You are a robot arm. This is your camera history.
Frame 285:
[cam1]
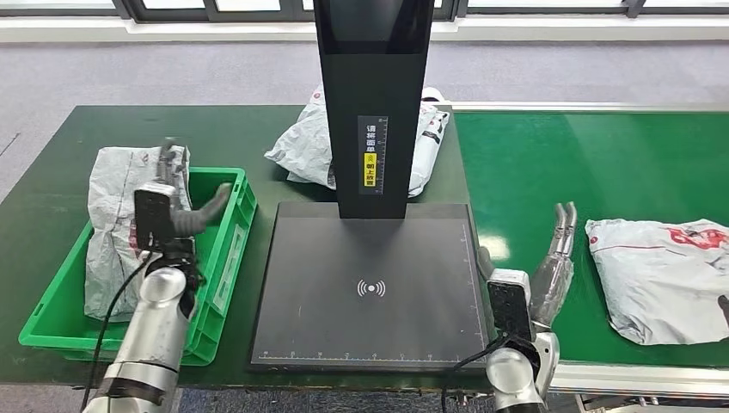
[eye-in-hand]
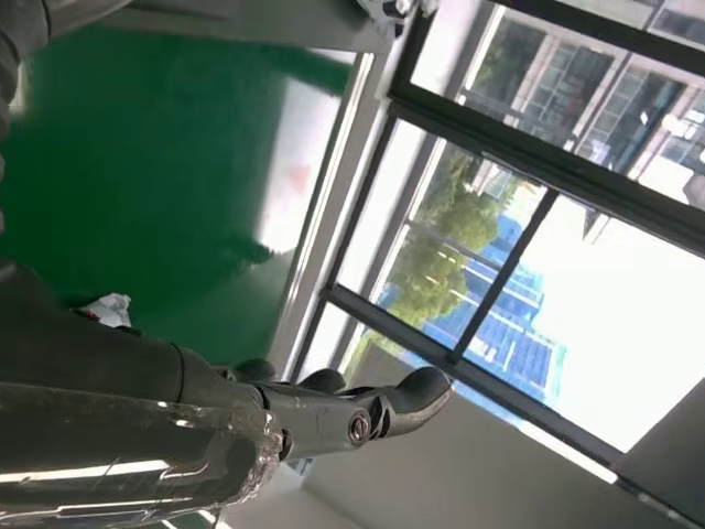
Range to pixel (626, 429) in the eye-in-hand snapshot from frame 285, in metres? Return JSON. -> {"answer_m": 2.59}
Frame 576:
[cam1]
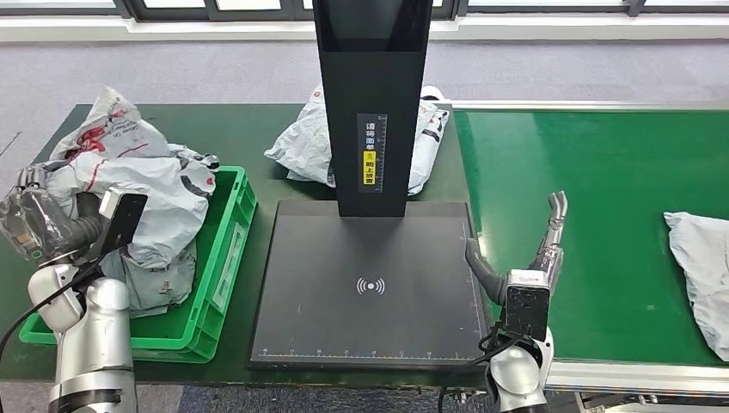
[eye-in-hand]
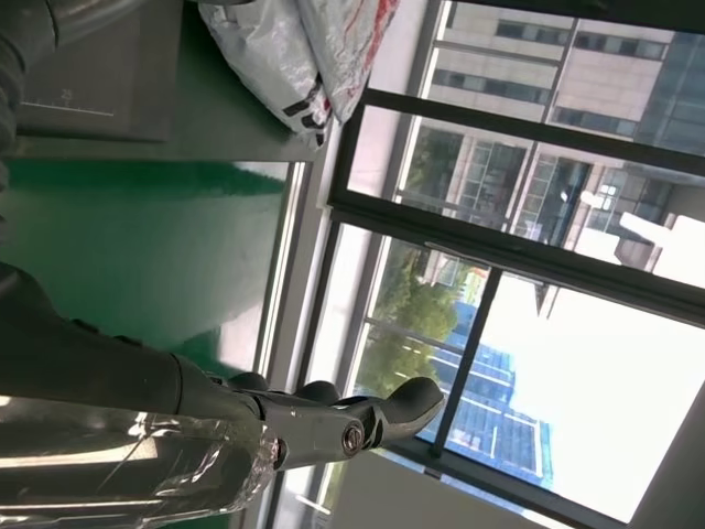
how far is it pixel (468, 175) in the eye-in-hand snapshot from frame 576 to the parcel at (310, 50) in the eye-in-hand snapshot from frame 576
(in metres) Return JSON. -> {"answer_m": 2.03}
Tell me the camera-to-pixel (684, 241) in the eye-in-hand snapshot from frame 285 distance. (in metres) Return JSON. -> {"answer_m": 2.16}
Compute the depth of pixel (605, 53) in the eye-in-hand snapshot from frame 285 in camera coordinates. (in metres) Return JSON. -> {"answer_m": 2.08}
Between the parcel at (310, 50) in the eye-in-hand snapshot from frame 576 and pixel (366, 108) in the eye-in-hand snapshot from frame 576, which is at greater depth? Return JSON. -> {"answer": "pixel (366, 108) in the eye-in-hand snapshot from frame 576"}
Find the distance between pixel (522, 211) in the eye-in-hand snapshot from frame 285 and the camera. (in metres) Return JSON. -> {"answer_m": 2.41}
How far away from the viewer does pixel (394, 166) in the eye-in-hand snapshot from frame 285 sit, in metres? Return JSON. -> {"answer_m": 2.58}
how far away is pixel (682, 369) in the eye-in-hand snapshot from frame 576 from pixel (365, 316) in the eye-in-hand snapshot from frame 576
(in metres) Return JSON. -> {"answer_m": 1.55}
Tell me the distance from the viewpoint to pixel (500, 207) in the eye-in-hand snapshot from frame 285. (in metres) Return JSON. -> {"answer_m": 2.45}
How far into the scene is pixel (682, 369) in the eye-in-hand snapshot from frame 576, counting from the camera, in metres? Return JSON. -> {"answer_m": 2.31}
